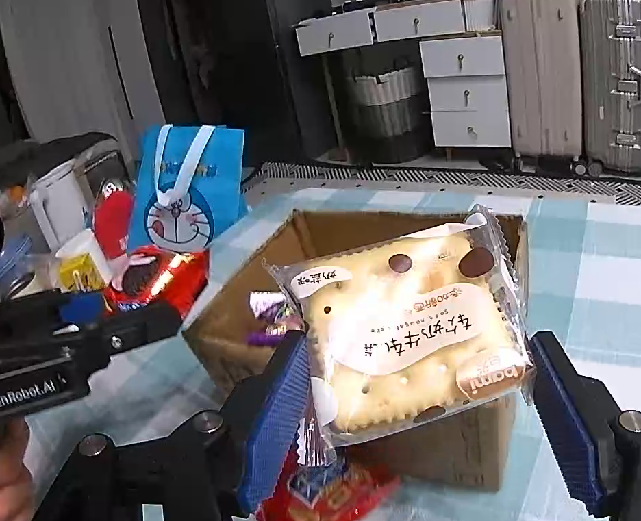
Say the depth of the red snack packet at x=318, y=502. Tell me briefly. -> About 0.21 m from the camera.
Does the pale cracker packet at x=407, y=331 or the Oreo packet at x=154, y=281 sit farther from the camera? Tell me briefly. -> The Oreo packet lies farther out.
the depth at the box at x=469, y=447? Tell me briefly. -> I'd say 0.21 m.
How far would I have to move to get from the pale cracker packet at x=407, y=331 to the box at x=469, y=447 in a straight line? Tell me briefly. -> About 0.13 m.
Need the closer of the spot at x=178, y=68 and the spot at x=626, y=137 to the camera. Tell me briefly. -> The closer one is the spot at x=626, y=137.
I'd like the distance from the camera to the spot at x=546, y=74. Tell me briefly. -> I'd say 1.47 m.
Find the distance between the spot at x=219, y=36 and the camera. Tell me briefly. -> The depth is 2.37 m.
